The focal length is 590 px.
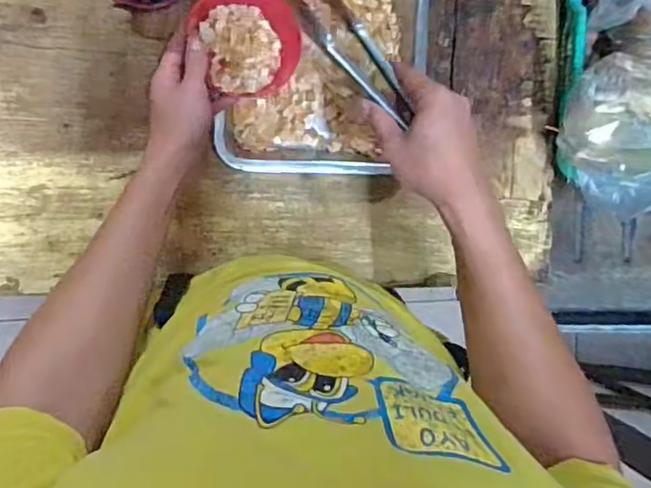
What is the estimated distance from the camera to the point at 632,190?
765 millimetres

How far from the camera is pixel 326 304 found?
43.3cm

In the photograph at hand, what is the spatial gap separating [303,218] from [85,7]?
35.2 centimetres

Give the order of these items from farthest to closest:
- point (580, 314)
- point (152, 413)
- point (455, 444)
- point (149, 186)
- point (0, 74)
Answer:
point (580, 314), point (0, 74), point (149, 186), point (152, 413), point (455, 444)

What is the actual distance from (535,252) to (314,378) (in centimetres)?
52.8

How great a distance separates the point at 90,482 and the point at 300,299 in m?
0.190

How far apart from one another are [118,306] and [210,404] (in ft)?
0.532

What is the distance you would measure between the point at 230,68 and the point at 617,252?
0.625 meters

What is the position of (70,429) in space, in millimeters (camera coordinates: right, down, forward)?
(-173, 124, 386)

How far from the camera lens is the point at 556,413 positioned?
45.2 cm

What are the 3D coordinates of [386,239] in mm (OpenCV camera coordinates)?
(72, -7, 753)

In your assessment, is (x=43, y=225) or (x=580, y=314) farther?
(x=580, y=314)

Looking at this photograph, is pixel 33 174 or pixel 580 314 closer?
pixel 33 174

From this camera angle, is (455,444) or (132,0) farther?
(132,0)

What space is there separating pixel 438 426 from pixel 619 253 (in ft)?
2.283

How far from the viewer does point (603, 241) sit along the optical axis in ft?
2.920

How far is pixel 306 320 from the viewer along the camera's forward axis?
403mm

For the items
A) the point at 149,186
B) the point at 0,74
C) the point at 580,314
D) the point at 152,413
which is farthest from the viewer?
the point at 580,314

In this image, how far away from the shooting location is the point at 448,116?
19.56 inches

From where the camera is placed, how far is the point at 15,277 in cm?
64.8

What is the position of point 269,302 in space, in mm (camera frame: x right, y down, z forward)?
(-43, 42, 431)

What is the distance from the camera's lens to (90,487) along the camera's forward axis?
0.283 metres

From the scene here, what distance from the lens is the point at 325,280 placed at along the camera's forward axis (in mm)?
481
